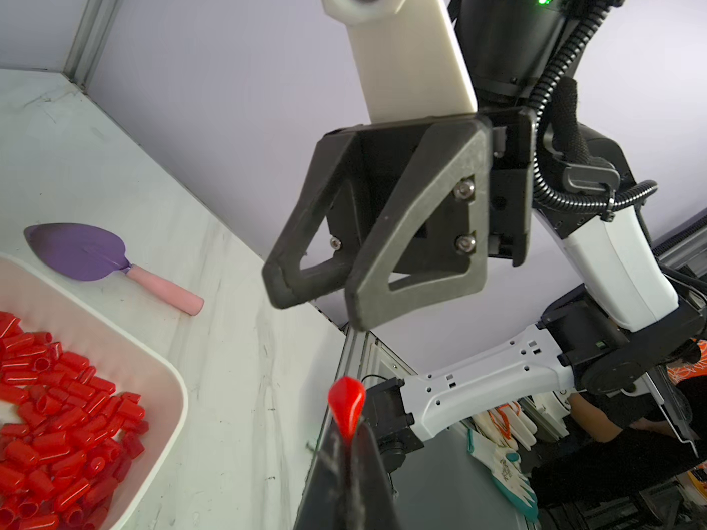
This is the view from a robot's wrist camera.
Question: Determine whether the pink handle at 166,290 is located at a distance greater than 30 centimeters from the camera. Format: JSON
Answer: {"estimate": true}

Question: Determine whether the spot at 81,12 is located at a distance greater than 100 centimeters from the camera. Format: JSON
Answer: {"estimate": false}

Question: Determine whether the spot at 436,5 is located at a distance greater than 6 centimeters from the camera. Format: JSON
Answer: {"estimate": true}

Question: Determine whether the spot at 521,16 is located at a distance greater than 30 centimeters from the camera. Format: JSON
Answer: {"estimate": false}

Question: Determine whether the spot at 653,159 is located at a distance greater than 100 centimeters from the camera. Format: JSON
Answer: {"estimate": false}

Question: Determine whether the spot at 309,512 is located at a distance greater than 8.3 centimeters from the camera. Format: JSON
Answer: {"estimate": false}

